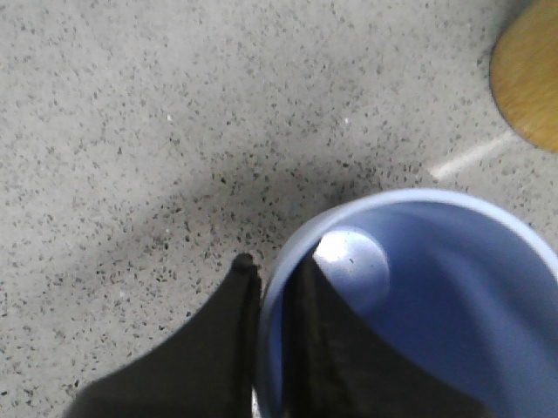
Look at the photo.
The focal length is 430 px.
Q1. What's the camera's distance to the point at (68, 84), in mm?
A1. 218 mm.

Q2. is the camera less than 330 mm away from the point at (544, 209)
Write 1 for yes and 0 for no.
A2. 1

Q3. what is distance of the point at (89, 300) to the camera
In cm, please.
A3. 20.3 cm.

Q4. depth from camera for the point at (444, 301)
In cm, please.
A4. 14.9 cm.

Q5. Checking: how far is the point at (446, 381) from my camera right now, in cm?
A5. 14.0 cm.

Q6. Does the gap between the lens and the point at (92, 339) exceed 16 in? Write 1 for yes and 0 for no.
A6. 0

